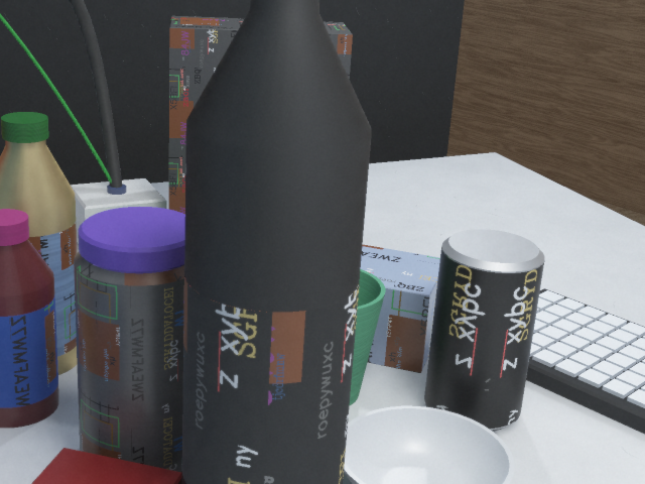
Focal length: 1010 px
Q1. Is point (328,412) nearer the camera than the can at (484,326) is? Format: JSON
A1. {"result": true}

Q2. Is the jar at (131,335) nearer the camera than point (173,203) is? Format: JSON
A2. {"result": true}

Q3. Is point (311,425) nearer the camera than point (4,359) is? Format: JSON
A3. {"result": true}

